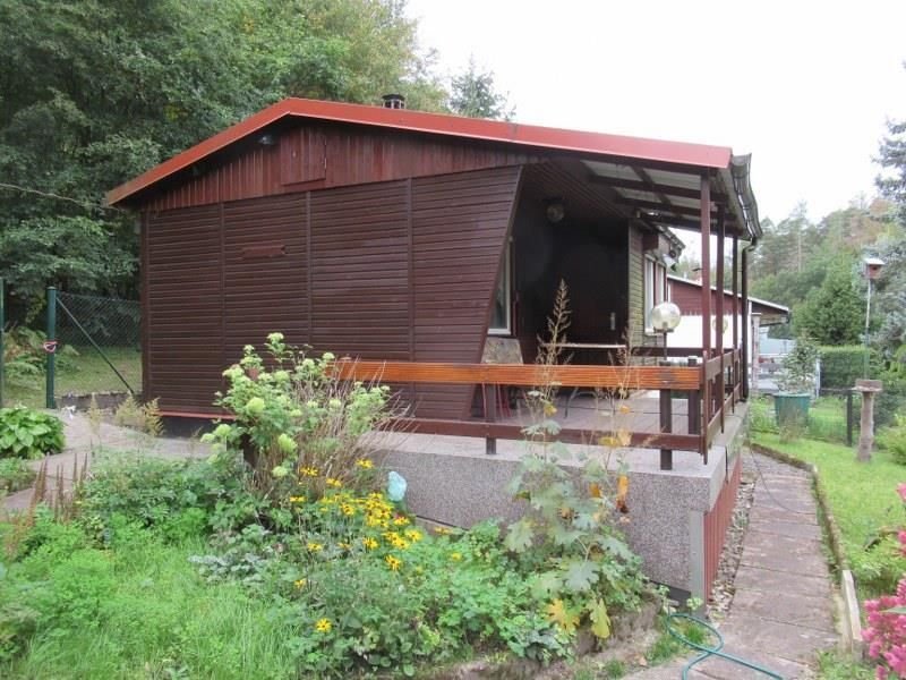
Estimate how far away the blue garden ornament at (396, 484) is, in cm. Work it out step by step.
Edge pixels: (395, 471), (395, 502)
Physical size: about 22.3 cm
Apparent size = 502 - 471 = 31 px
Focal length: about 620 px
Distance = focal length * physical size / apparent size = 620 * 22.3 / 31 = 446.0 cm
